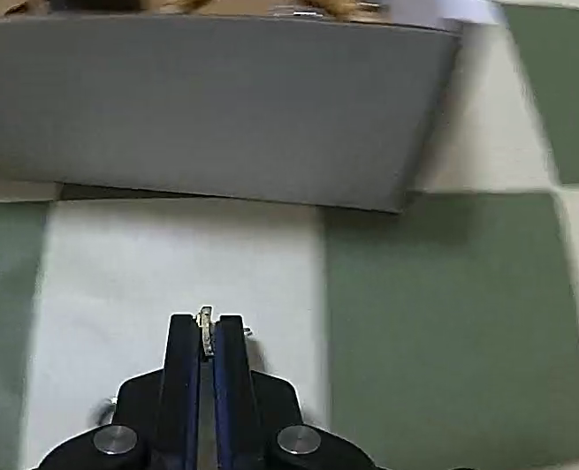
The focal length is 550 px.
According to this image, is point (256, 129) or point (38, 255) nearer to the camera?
point (256, 129)

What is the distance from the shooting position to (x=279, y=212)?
0.488 ft

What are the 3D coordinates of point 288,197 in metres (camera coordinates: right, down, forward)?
(0.000, -0.010, 0.146)

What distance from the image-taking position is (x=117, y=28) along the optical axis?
0.291ft

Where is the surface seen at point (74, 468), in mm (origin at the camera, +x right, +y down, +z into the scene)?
(-28, 32, 64)

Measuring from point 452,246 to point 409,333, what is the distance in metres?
0.027

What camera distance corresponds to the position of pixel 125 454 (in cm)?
7.0

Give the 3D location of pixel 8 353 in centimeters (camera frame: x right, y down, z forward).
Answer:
(-7.4, 3.3, 13.0)

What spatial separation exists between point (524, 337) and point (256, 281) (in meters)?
0.074

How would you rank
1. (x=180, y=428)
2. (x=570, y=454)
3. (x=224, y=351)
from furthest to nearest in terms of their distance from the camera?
(x=570, y=454), (x=224, y=351), (x=180, y=428)

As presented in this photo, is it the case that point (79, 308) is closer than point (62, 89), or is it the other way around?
point (62, 89)

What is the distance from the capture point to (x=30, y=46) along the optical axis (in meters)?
0.094

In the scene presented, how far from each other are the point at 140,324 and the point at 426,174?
89 millimetres

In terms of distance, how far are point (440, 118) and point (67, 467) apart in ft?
0.312

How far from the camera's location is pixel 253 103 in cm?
10.9

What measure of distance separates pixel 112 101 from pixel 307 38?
0.047 meters

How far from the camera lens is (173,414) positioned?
82mm

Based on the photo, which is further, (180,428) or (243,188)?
(243,188)

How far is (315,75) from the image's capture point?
99 millimetres

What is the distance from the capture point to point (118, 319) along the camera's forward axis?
0.445 feet

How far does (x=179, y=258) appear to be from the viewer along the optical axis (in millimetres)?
143

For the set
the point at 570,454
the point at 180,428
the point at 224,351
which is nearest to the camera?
the point at 180,428
